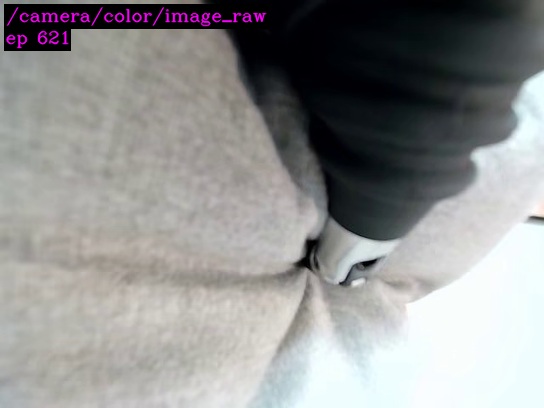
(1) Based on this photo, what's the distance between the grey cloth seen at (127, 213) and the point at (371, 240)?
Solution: Approximately 63 mm
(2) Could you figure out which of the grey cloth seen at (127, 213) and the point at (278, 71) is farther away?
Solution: The point at (278, 71)
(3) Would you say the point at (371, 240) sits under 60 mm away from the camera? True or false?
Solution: False
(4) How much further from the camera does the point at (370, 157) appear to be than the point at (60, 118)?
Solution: Approximately 20 mm
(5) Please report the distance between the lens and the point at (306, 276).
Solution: Approximately 90 mm
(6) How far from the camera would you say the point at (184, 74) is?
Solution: Approximately 50 mm
